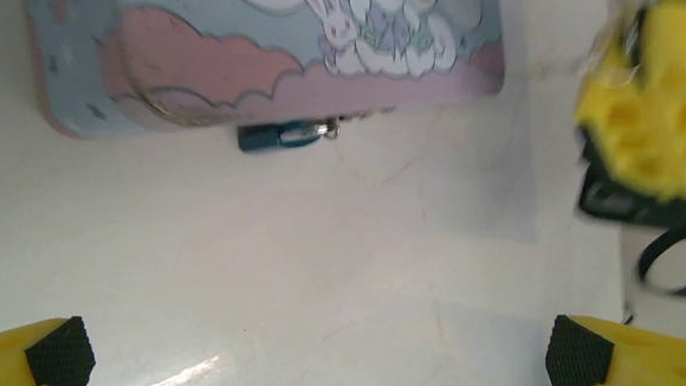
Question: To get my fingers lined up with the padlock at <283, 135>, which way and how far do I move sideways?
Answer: Left 1.3 cm

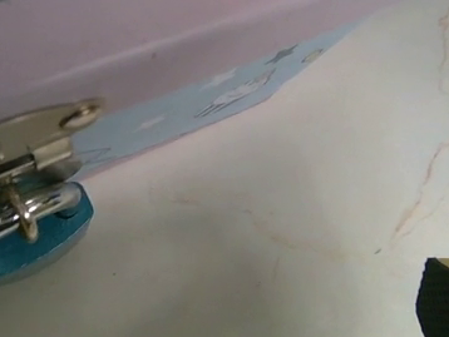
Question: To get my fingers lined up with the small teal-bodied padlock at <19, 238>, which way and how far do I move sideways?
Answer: Left 3.0 cm

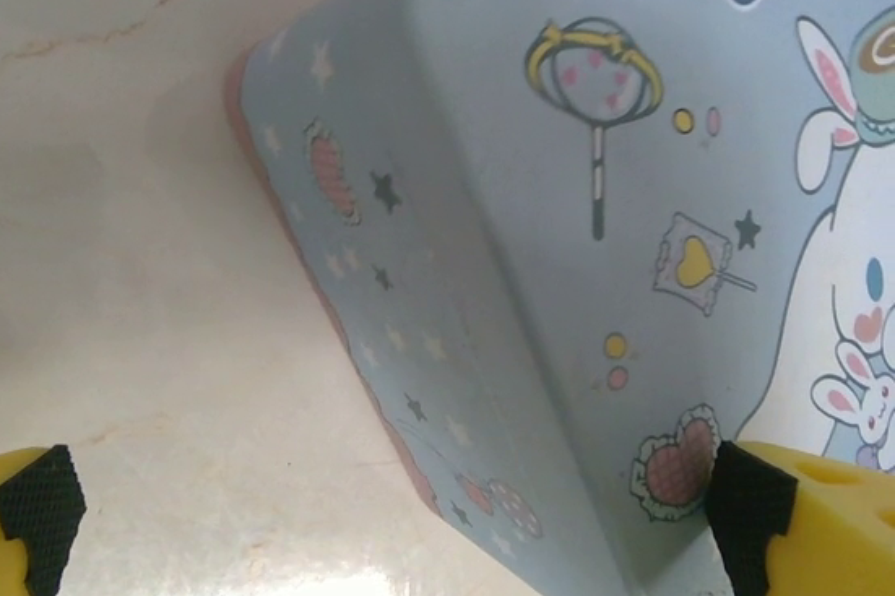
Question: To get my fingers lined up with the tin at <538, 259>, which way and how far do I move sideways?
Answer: Right 1.7 cm

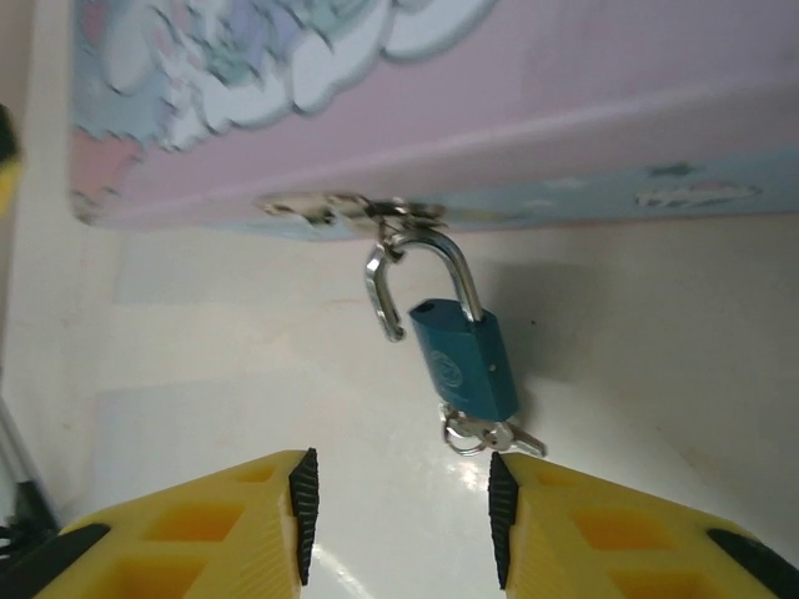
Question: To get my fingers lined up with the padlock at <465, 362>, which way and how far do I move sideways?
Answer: Right 1.3 cm

